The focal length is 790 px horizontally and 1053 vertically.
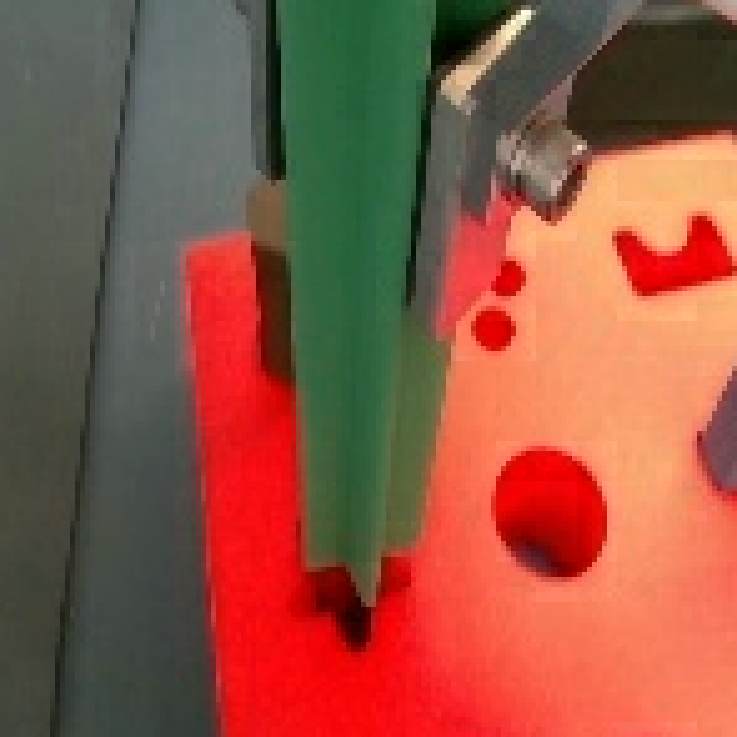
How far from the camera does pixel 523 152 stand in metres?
0.116

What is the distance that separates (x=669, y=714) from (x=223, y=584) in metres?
0.131

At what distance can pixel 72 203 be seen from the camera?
353mm

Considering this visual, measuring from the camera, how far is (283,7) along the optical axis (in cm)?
12.1

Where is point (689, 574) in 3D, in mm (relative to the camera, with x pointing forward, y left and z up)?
(243, -97, -47)

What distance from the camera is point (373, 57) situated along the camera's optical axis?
0.121 metres

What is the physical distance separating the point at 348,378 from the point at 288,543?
8.5 cm

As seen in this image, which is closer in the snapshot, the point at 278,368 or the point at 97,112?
the point at 278,368

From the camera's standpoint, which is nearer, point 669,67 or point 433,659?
point 433,659

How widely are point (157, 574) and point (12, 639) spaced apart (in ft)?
0.180

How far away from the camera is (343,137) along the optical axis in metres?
0.133

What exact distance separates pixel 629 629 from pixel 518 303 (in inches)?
3.81

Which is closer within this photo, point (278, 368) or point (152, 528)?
point (278, 368)

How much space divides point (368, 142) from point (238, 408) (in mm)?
150

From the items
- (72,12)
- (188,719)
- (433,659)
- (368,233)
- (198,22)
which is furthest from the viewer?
(198,22)

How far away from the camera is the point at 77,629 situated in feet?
0.928

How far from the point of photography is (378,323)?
15.5 centimetres

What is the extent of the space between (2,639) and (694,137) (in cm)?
35.9

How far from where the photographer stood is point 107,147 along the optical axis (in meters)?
0.386

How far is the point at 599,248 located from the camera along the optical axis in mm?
304

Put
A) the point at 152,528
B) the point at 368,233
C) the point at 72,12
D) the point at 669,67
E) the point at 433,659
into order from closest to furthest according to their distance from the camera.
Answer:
1. the point at 368,233
2. the point at 433,659
3. the point at 152,528
4. the point at 669,67
5. the point at 72,12

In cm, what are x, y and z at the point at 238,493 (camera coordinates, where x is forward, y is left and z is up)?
(25.4, 4.3, -3.1)

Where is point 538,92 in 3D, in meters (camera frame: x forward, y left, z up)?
(0.115, -0.025, 0.030)
